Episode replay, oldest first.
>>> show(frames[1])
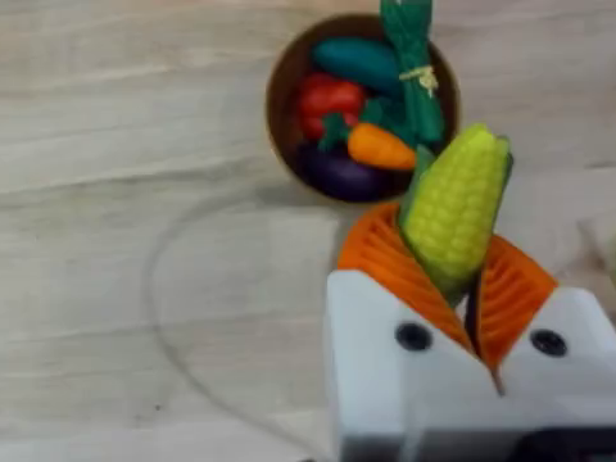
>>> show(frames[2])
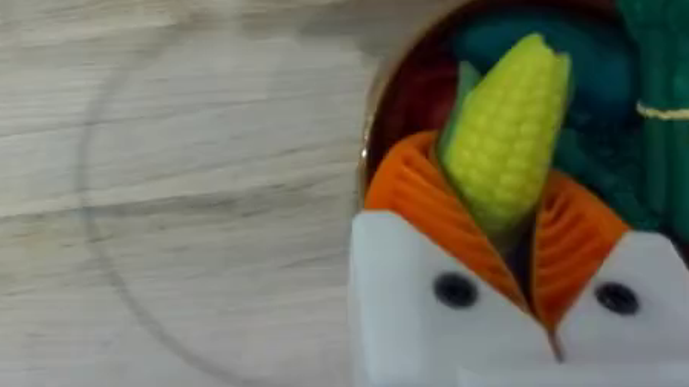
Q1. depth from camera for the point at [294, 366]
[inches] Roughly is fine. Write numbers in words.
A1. Twelve inches

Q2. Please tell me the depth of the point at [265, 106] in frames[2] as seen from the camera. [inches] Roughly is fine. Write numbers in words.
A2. Twelve inches

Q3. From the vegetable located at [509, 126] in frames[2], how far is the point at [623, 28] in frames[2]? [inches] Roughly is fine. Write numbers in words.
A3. Three inches

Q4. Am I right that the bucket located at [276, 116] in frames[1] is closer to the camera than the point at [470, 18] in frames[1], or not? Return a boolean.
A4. True

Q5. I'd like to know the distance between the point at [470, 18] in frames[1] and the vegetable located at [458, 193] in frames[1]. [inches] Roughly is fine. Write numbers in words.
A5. Fifteen inches

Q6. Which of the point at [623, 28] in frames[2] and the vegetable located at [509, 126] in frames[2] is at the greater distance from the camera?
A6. The point at [623, 28] in frames[2]

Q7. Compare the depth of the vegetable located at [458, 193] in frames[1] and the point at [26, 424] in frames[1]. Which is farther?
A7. The point at [26, 424] in frames[1]

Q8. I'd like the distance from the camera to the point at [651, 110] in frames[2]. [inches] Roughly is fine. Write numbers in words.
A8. Eight inches

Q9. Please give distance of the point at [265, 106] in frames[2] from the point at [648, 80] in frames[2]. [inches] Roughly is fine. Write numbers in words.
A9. Seven inches

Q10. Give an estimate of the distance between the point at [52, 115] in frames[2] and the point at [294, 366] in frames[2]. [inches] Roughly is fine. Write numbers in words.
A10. Eight inches

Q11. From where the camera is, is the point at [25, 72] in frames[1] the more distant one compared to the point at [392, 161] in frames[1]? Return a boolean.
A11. True

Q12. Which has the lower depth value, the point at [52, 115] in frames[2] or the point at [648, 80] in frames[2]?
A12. The point at [648, 80] in frames[2]

